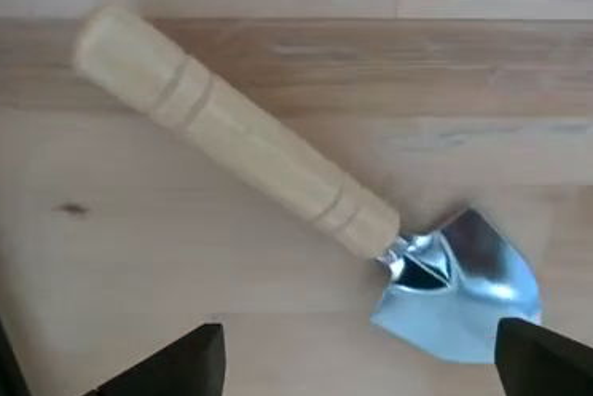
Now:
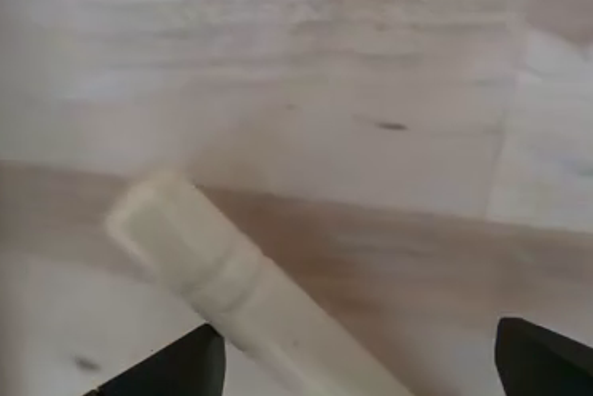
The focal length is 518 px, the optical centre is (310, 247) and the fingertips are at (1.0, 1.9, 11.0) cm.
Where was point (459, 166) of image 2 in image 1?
out of view
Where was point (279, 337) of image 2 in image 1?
[232, 139]
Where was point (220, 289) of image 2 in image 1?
[177, 106]
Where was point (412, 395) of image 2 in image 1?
[352, 179]
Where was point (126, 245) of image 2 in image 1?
[93, 72]
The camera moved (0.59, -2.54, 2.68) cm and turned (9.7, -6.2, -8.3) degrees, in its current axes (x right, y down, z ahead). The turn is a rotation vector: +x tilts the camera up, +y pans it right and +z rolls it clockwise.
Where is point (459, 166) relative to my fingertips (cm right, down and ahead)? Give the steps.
Match in image 1: out of view, so can't triangulate
Depth: about 10.5 cm
Right of the camera = (x - centre x) * depth / focal length = (459 - 310) * 10.5 / 518 = 3.0 cm
Down from the camera = (y - centre y) * depth / focal length = (166 - 247) * 10.5 / 518 = -1.6 cm
From the fingertips = (right, down, depth) - fingertips = (3.0, -1.6, 10.5) - (1.0, 1.9, 11.0) = (2.0, -3.5, -0.5) cm
Is that point where the fingertips would close? no
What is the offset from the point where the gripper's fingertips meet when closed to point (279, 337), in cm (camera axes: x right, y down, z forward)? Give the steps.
Match in image 1: (232, 139)
Lens distortion: small
Without the rotation = (232, 139) rotated by (-9.7, 6.2, 8.3) degrees = (299, 223)
Parallax in y = 223 - 337 = -114 px
Pixels from centre = 223 - 247 = -24 px
Depth = (focal length * move down - pixels from centre * move ahead) / parallax = (518 * (-2.54) - (-24) * 2.68) / (-114) = (-1315.72 - (-64.32)) / (-114) = -1251.4 / (-114) = 11.0 cm
Right of the camera = (x - centre x) * depth / focal length = (279 - 310) * 11.0 / 518 = -0.7 cm
Down from the camera = (y - centre y) * depth / focal length = (337 - 247) * 11.0 / 518 = 1.9 cm
From the fingertips = (right, down, depth) - fingertips = (-0.7, 1.9, 11.0) - (1.0, 1.9, 11.0) = (-1.7, 0.0, 0.0) cm
Is that point where the fingertips would close? yes
